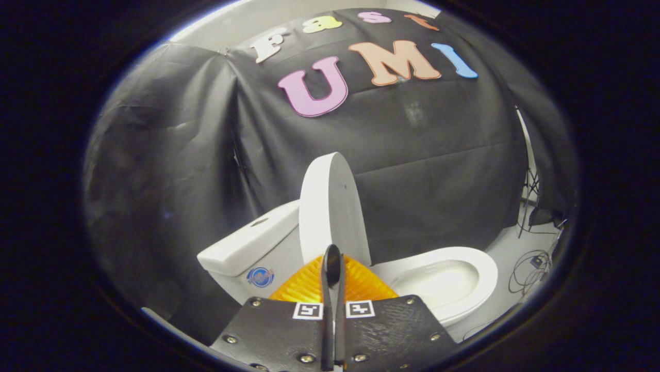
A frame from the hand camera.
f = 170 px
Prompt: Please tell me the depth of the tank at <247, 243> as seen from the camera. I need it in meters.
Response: 0.220 m

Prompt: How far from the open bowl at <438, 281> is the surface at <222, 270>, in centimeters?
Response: 50.6 cm

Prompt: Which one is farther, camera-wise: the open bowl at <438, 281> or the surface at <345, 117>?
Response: the surface at <345, 117>

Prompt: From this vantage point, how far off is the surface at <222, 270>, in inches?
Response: 7.0 in

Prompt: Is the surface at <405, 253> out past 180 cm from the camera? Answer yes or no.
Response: no

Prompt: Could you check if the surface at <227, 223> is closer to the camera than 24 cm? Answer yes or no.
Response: no

